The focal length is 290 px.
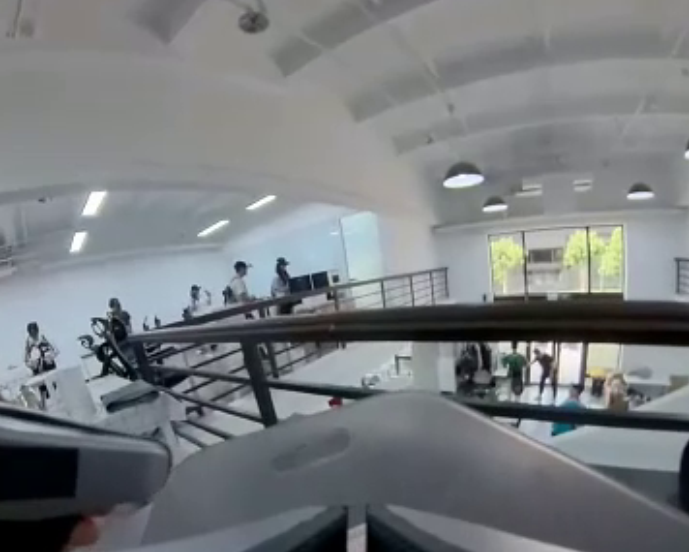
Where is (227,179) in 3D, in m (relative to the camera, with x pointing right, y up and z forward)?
(-1.081, 0.939, 2.725)

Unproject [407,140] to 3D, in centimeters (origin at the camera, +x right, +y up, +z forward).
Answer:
(110.0, 248.9, 529.6)

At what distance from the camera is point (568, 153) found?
15.318 ft

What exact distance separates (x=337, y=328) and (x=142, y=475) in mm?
661

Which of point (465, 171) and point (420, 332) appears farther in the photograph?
point (465, 171)

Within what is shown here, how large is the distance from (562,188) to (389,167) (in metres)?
3.42

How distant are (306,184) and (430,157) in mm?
3219

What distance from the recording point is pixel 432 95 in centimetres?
385.6

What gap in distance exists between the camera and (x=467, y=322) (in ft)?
1.84

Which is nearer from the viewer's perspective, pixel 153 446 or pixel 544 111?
pixel 153 446

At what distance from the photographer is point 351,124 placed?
4441mm

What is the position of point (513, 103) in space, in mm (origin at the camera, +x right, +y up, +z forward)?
(2471, 2750, 4019)

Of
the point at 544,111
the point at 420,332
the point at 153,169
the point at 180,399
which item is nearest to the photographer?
the point at 420,332

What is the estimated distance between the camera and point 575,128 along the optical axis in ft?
13.59

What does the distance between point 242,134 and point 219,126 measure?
26.2 centimetres

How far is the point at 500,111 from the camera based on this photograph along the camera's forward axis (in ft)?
14.02

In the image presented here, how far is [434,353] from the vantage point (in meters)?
7.21

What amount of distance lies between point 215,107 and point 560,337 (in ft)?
10.74

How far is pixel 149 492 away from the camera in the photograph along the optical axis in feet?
0.30

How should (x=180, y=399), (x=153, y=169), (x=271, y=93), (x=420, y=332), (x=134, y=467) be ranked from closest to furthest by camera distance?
(x=134, y=467), (x=420, y=332), (x=180, y=399), (x=153, y=169), (x=271, y=93)

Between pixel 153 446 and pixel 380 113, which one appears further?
pixel 380 113

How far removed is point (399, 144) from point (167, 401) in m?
5.51

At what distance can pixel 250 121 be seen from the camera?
3013 millimetres
